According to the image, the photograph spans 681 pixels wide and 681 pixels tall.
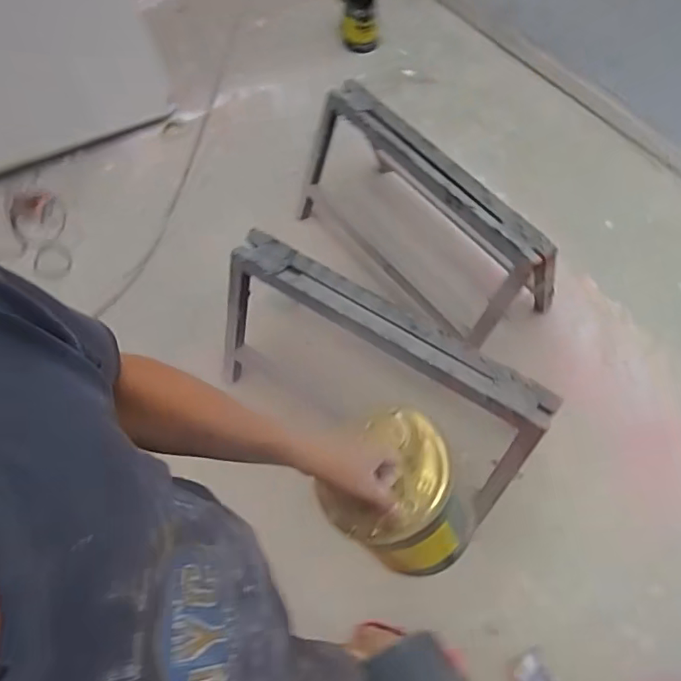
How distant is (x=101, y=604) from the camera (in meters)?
0.241

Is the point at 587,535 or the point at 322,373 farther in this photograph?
the point at 322,373

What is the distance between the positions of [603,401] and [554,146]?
1167 millimetres

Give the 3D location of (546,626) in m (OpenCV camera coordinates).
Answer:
(0.487, 0.676, 1.277)

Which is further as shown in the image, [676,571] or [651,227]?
[651,227]

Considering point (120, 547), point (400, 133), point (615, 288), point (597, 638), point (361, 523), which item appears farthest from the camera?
point (615, 288)

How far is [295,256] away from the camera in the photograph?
1.303m

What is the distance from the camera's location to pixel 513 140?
215.9 centimetres

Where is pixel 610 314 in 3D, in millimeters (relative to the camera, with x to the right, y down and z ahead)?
(826, -79, 1654)

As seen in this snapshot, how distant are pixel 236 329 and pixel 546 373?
877mm

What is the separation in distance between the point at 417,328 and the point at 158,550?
943mm

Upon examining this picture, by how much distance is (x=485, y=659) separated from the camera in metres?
1.234

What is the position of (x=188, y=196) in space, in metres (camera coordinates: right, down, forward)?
(-0.632, -0.596, 2.238)

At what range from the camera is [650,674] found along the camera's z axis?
1.209m

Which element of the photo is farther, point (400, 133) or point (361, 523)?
point (400, 133)

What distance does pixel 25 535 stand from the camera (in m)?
0.215

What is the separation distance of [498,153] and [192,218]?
1.227 metres

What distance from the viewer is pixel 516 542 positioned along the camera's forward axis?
4.545ft

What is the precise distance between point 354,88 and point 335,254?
52.1 centimetres

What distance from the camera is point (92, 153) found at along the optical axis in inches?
87.38

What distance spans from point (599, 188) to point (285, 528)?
5.223ft

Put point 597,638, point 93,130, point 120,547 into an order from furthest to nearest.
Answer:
point 93,130
point 597,638
point 120,547

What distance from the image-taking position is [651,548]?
130.5 cm
